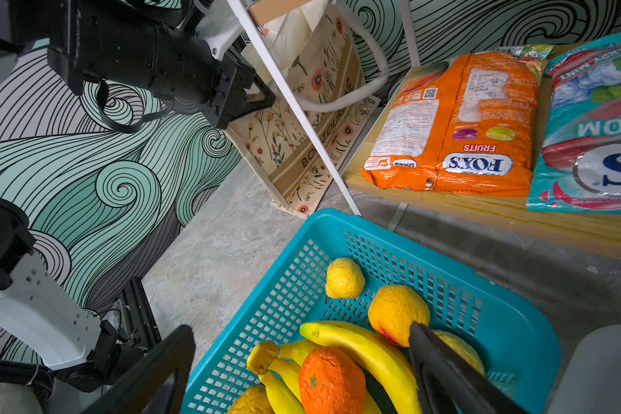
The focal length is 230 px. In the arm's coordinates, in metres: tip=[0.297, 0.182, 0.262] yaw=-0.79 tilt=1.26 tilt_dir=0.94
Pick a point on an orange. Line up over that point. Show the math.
Orange: at (332, 378)
Going straight down, the gripper lands at: (392, 394)
Offset right in the image ≈ -0.045 m
Offset up in the image ≈ 0.010 m
Image right, in the arm's axes = (cos(yaw), sin(yaw)) = (cos(-0.79), sin(-0.79)) = (0.704, -0.710)
Image up, in the arm's axes = (-sin(yaw), cos(yaw)) = (0.710, 0.704)
Move = offset right × image right + offset up × image up = -0.045 × (0.704, -0.710) + 0.010 × (0.710, 0.704) = (-0.025, 0.039) m
Target = tip + move = (0.297, 0.182) + (-0.025, 0.039) = (0.272, 0.221) m
Length of the move = √((-0.025)² + 0.039²) = 0.046 m
Lined up before the move (within 0.02 m)? 0.046 ≥ 0.02, so no
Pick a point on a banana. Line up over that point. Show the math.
Banana: at (362, 344)
Going straight down, the gripper lands at: (392, 394)
Offset right in the image ≈ -0.018 m
Offset up in the image ≈ 0.042 m
Image right, in the arm's axes = (cos(yaw), sin(yaw)) = (cos(-0.79), sin(-0.79)) = (0.704, -0.710)
Image up, in the arm's axes = (-sin(yaw), cos(yaw)) = (0.710, 0.704)
Move = offset right × image right + offset up × image up = -0.018 × (0.704, -0.710) + 0.042 × (0.710, 0.704) = (0.017, 0.042) m
Target = tip + move = (0.297, 0.182) + (0.017, 0.042) = (0.314, 0.224) m
Length of the move = √(0.017² + 0.042²) = 0.045 m
Lined up before the move (within 0.02 m)? 0.045 ≥ 0.02, so no
